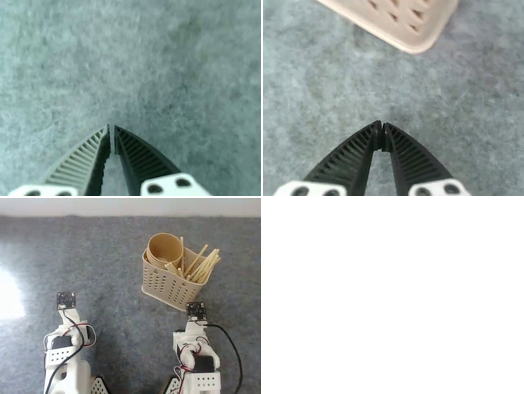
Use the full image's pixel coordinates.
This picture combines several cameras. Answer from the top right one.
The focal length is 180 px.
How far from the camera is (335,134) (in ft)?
0.454

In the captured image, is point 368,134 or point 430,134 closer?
point 368,134

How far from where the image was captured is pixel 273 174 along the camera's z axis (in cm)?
13.3

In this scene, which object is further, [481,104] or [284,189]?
[481,104]

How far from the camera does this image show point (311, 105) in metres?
0.142

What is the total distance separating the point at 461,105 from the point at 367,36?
0.093 meters

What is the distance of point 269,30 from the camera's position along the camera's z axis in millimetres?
151

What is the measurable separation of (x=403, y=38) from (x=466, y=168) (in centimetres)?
10.7

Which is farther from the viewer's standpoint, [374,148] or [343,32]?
[343,32]

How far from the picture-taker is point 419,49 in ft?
0.482

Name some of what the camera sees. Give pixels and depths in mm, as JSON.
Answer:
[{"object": "basket", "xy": [397, 20], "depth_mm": 122}]

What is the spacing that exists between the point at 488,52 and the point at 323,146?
0.488 feet

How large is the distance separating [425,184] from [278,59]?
14.4 cm

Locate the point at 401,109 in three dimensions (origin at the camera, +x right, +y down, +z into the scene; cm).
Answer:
(0.3, 0.8, 14.2)

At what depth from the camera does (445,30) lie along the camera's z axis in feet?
0.503

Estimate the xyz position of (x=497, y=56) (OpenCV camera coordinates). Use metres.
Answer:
(0.081, -0.034, 0.150)

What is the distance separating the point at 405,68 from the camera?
0.148 m

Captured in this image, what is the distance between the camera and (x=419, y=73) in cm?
14.7
